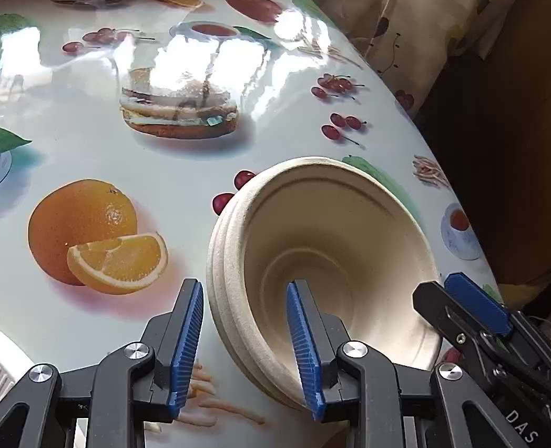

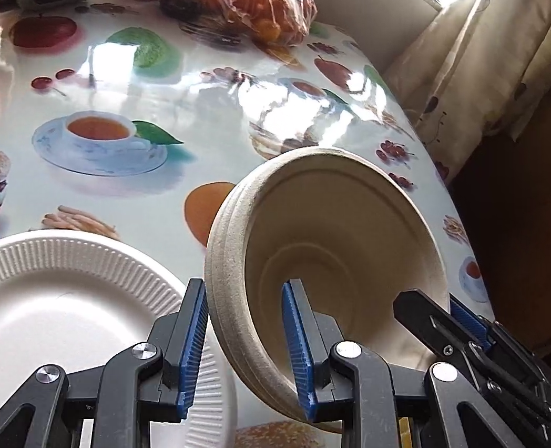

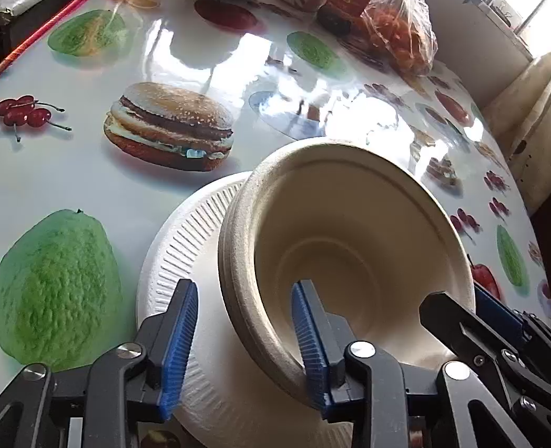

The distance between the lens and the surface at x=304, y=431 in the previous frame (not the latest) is 7.3 inches.
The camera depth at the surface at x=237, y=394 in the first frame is 6.0 inches.
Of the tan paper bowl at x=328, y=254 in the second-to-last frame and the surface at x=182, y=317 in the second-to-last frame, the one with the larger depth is the tan paper bowl at x=328, y=254 in the second-to-last frame.
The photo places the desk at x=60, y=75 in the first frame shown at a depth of 7.4 inches.
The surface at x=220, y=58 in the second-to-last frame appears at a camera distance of 13.8 inches.
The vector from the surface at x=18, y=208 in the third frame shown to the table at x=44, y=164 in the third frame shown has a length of 1.4 inches.
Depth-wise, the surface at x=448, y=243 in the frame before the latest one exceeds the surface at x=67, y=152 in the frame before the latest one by 7.2 inches.
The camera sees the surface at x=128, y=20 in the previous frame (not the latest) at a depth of 12.3 inches.
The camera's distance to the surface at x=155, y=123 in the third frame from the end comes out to 8.2 inches.
